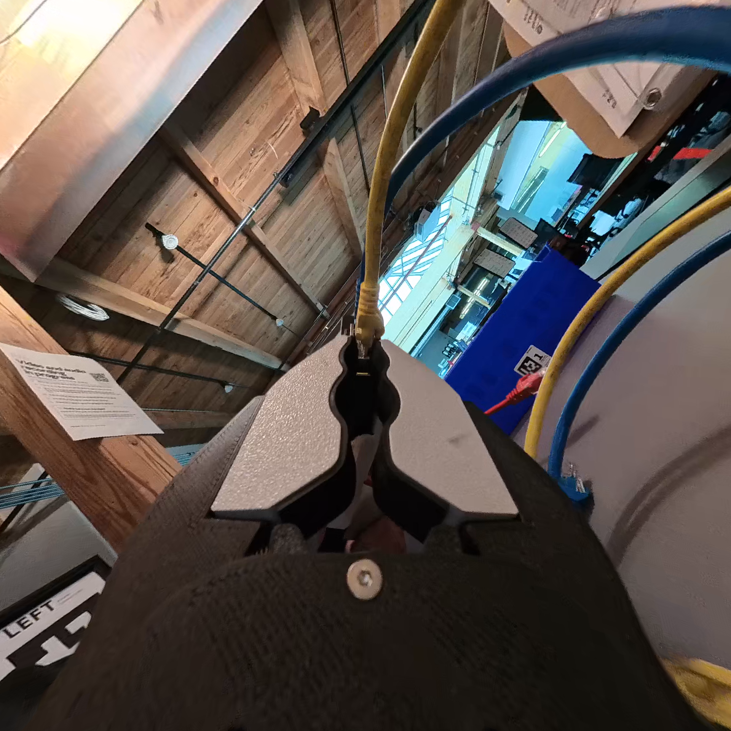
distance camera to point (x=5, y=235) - 1311 millimetres
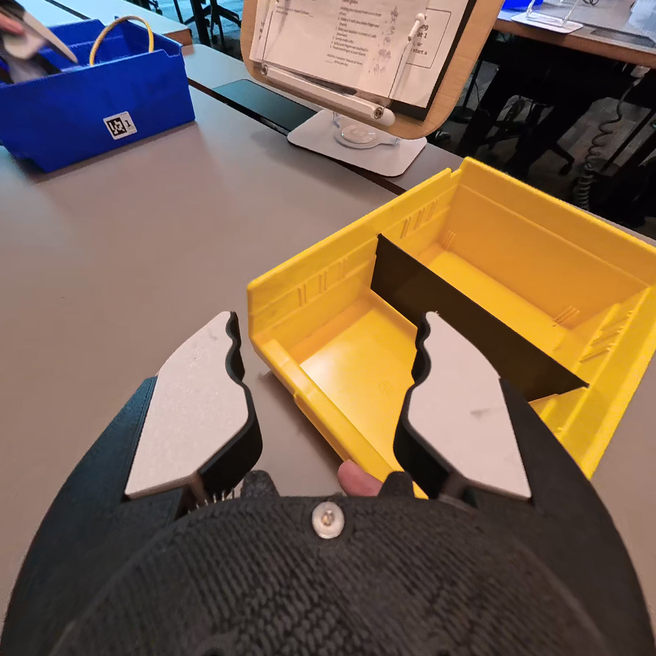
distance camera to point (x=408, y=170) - 466 millimetres
